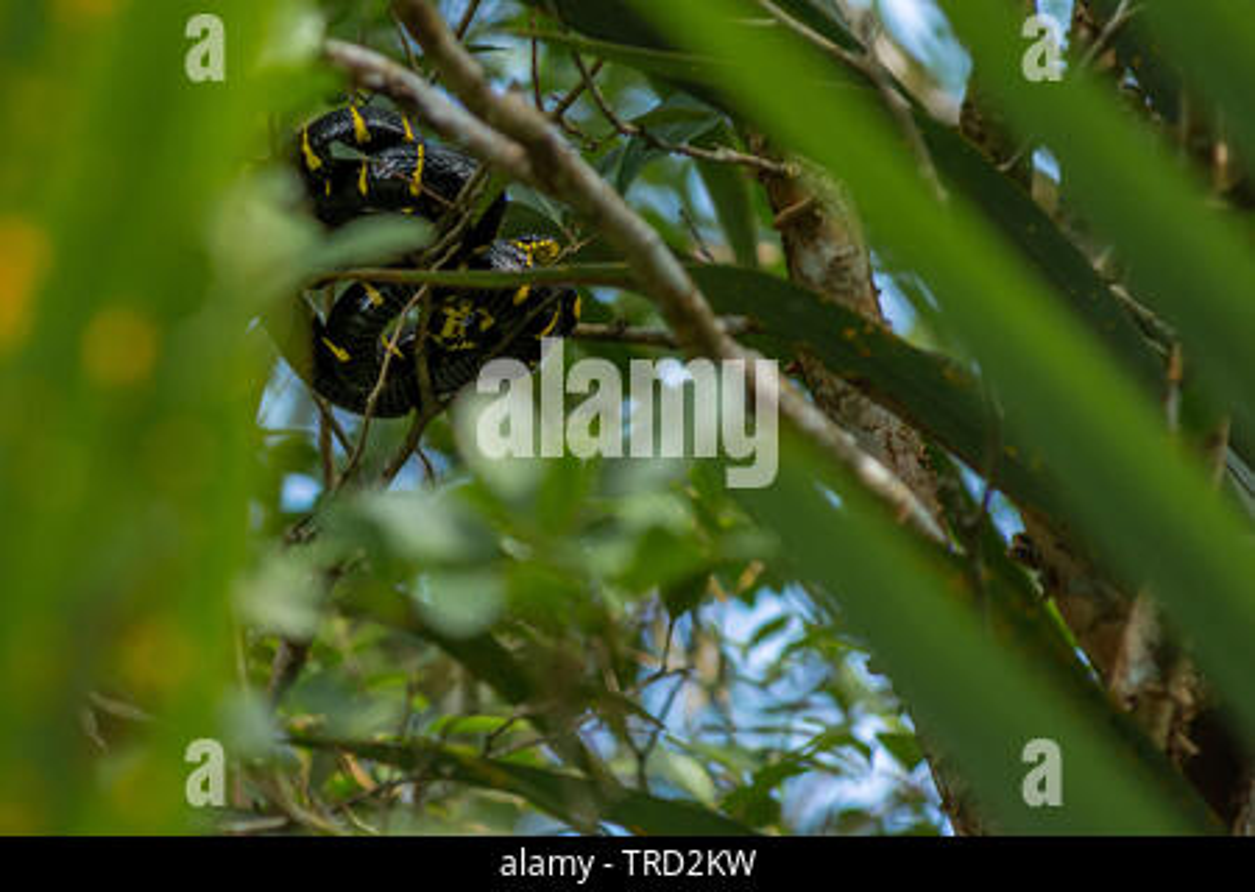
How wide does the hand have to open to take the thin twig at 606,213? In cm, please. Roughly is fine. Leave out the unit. 2
